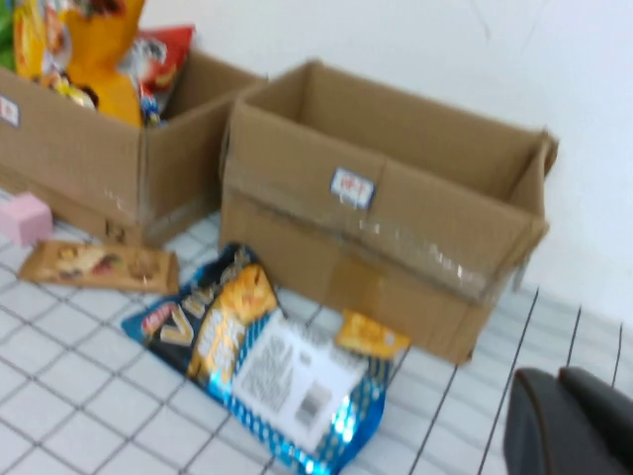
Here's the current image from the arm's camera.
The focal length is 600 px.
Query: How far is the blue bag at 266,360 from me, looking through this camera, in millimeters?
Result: About 478 millimeters
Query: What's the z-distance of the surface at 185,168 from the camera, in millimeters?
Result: About 611 millimeters
